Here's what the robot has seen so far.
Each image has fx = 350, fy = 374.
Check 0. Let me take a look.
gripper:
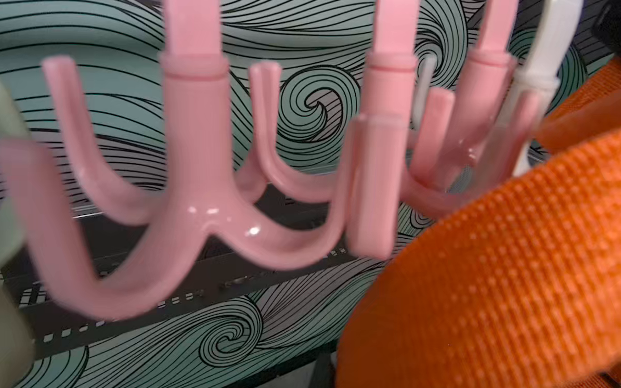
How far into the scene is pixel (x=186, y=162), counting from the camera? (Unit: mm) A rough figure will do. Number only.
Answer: 75
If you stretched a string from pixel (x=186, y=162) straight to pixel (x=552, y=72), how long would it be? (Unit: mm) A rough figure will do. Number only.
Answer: 117
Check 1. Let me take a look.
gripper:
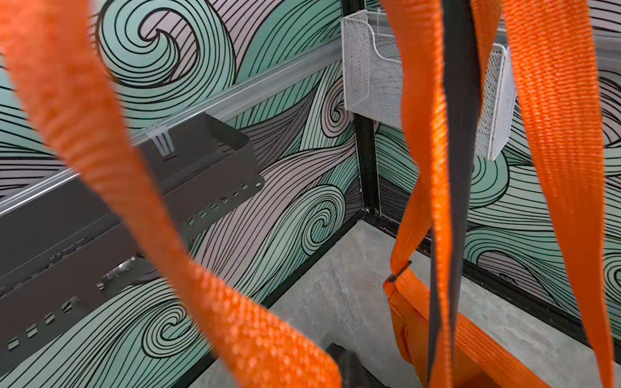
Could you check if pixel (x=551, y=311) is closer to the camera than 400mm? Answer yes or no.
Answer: no
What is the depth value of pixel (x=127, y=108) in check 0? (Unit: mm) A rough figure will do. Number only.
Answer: 432
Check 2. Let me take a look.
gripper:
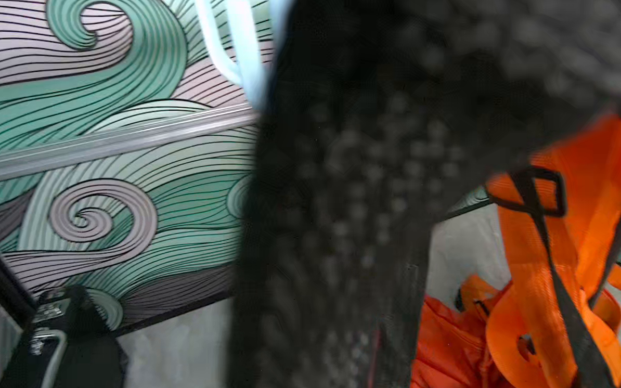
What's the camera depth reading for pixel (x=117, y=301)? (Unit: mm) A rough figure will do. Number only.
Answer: 774
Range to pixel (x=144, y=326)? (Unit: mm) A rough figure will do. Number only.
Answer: 797
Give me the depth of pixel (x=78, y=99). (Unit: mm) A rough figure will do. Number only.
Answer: 558
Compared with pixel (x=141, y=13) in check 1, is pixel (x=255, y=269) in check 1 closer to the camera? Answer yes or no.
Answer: no
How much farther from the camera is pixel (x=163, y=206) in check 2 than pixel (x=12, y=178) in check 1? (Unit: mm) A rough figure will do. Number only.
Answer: 292
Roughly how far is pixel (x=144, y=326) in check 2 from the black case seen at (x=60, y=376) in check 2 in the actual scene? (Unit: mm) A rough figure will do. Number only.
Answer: 313
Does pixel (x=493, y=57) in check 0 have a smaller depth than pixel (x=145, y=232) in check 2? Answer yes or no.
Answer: yes
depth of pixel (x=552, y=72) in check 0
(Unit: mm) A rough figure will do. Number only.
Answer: 110
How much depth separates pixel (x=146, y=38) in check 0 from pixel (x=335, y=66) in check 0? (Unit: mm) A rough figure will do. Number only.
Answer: 108
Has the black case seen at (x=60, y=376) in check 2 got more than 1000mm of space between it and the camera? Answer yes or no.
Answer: no
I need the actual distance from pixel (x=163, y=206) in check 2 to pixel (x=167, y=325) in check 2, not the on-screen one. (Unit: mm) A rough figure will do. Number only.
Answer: 245
